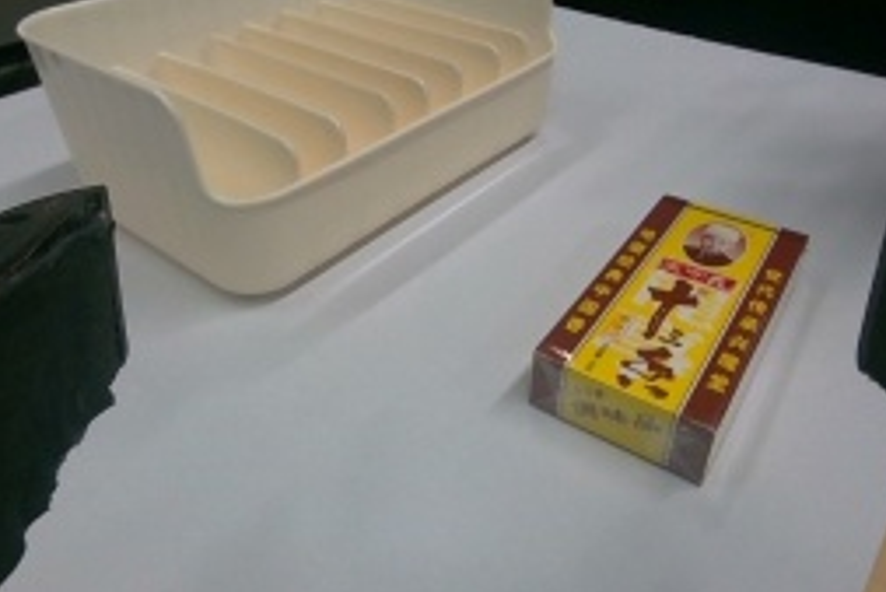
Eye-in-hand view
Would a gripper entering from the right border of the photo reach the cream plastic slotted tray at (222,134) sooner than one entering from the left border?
No
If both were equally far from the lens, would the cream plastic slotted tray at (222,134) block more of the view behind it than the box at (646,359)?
Yes
